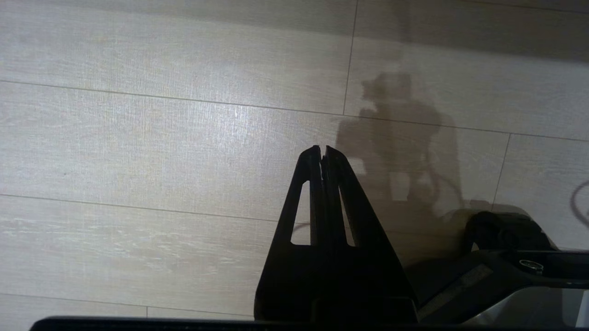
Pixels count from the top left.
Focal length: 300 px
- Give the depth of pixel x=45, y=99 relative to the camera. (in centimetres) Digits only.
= 49
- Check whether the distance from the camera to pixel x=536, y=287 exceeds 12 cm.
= yep
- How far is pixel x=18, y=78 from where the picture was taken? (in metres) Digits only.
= 0.48
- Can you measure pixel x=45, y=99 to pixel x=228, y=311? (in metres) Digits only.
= 0.49
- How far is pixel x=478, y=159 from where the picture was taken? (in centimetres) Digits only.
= 51
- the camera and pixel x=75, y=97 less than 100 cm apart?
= yep
